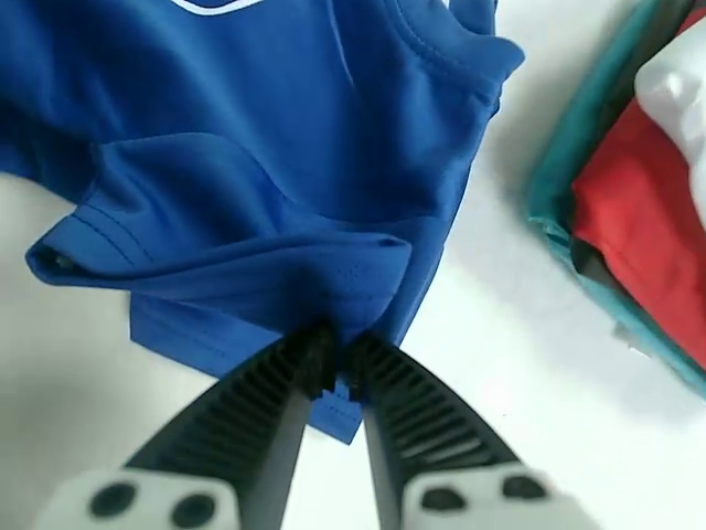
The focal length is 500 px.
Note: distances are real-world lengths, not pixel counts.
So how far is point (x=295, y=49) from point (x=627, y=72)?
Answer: approx. 5.8in
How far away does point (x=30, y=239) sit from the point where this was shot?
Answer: approx. 7.8in
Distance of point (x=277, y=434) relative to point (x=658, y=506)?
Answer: approx. 9.8in
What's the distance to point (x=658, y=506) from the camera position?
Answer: approx. 10.0in
